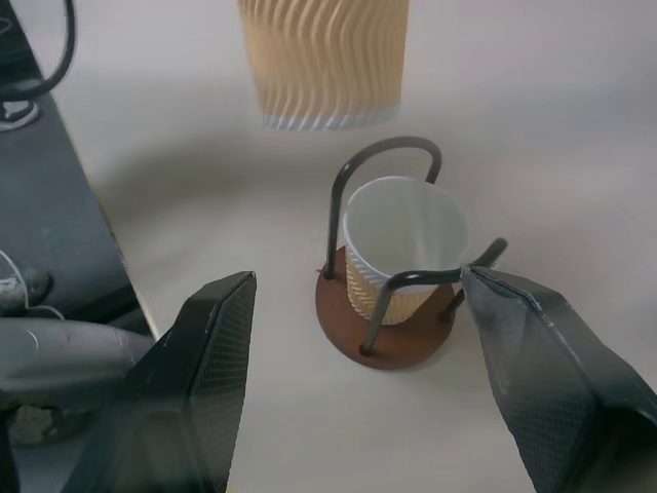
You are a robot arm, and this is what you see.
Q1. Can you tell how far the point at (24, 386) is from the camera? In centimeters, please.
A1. I'd estimate 39.2 cm.

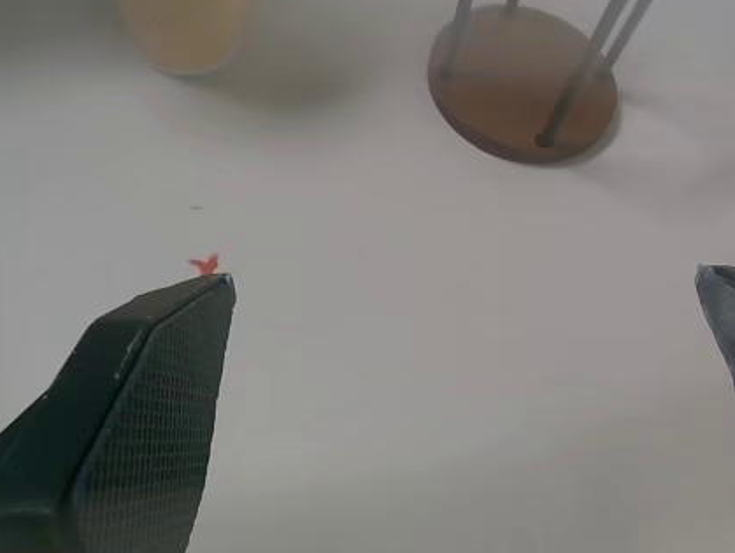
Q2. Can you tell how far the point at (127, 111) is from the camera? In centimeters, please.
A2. I'd estimate 33.9 cm.

